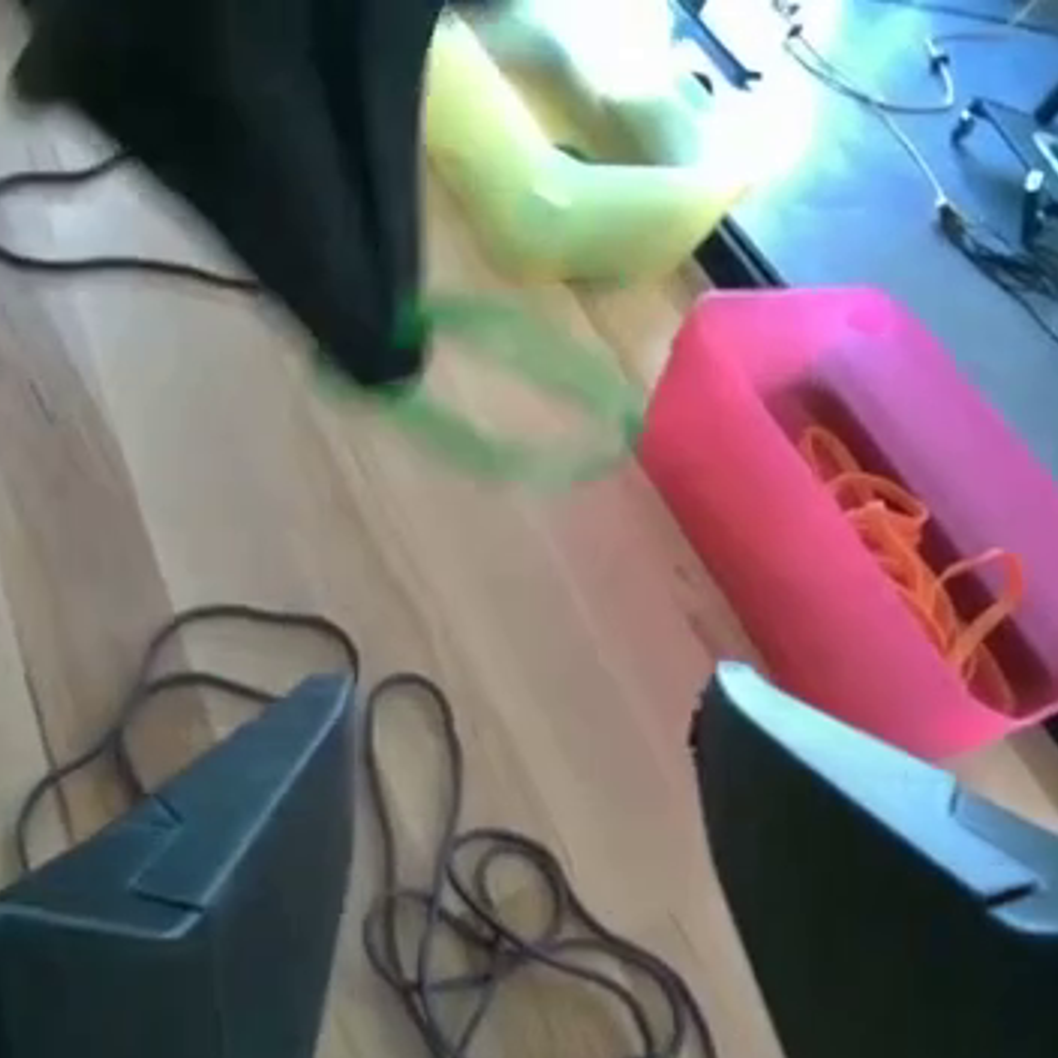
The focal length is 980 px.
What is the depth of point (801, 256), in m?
2.394
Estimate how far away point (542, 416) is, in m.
0.397
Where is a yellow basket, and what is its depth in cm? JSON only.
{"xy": [596, 178], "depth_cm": 40.2}
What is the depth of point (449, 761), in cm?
29.2
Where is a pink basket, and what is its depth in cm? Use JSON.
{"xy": [798, 359], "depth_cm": 42.8}
